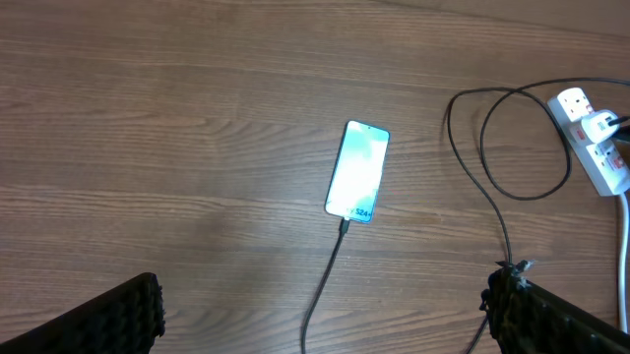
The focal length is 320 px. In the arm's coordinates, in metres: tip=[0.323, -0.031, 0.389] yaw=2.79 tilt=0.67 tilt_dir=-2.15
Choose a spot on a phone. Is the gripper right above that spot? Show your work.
Phone: pixel (350, 201)
Going straight down, the gripper lands at: (267, 249)
Offset right in the image: about 0.126 m
Offset up in the image: about 0.076 m
Image right, in the arm's axes = (cos(yaw), sin(yaw)) = (cos(2.79), sin(2.79)) = (-0.939, 0.344)
Image up, in the arm's axes = (-sin(yaw), cos(yaw)) = (-0.344, -0.939)
Move = offset right * image right + offset up * image up = 0.126 * (-0.939, 0.344) + 0.076 * (-0.344, -0.939) = (-0.144, -0.028) m
New position = tip + move = (0.323, -0.031) + (-0.144, -0.028) = (0.179, -0.059) m
Distance to move = sqrt((-0.144)^2 + (-0.028)^2) = 0.147 m
Lined up (within 0.02 m)? 0.147 >= 0.02, so no
